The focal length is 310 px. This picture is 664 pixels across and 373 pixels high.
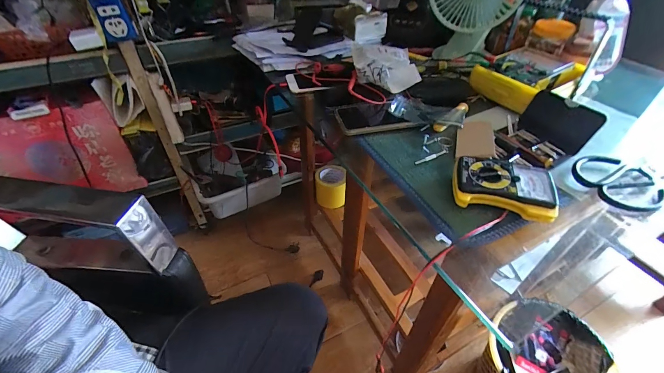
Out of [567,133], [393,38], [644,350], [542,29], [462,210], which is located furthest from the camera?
[644,350]

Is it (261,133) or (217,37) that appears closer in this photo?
(217,37)

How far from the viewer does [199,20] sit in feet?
2.72

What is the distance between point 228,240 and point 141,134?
490 mm

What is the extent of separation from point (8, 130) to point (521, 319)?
130.0 cm

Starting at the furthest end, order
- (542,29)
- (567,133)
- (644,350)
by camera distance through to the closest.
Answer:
(644,350), (542,29), (567,133)

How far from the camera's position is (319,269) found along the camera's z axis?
1070mm

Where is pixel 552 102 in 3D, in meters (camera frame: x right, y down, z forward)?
(0.357, -0.136, 0.502)

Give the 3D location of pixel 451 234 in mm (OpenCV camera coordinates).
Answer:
(144, 58, 372)

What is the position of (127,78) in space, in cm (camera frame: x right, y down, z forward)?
(-49.1, -25.9, 74.3)

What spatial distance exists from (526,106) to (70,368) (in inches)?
27.63

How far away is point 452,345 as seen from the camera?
0.82m

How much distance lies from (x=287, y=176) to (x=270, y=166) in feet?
0.58

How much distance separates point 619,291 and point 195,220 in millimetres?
1494

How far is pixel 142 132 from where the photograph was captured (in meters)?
0.85

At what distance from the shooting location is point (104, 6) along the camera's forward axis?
2.065 ft

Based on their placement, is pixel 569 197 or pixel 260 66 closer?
pixel 569 197

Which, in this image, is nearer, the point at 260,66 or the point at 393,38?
the point at 260,66

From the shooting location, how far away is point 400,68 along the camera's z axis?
0.57 m

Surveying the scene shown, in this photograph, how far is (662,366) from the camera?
90.8 cm

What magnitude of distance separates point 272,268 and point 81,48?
0.79m

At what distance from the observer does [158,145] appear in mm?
891

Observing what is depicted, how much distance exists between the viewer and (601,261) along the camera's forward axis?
1.12 meters
